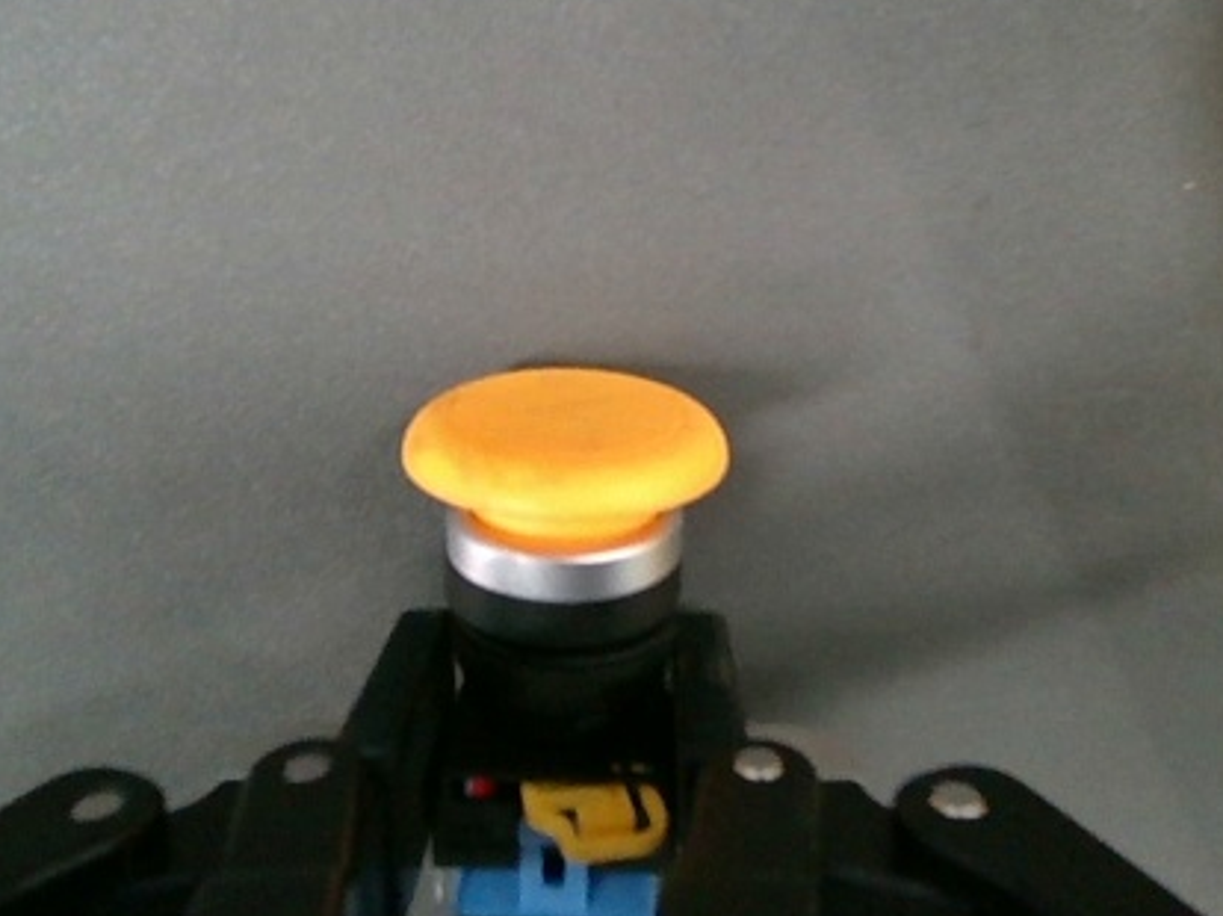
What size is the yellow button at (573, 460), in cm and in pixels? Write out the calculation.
Real size ≈ 3.9 cm
Endpoints: (403, 460), (728, 460)
Size in the image = 728 - 403 = 325 px
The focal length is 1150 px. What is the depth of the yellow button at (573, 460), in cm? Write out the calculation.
Depth = focal length * real size / size in the image = 1150 * 3.9 / 325 = 13.8 cm
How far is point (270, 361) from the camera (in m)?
0.16
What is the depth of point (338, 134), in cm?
14.8
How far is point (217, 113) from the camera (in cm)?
14.8
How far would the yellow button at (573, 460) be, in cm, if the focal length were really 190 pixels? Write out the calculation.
Depth = focal length * real size / size in the image = 190 * 3.9 / 325 = 2.3 cm
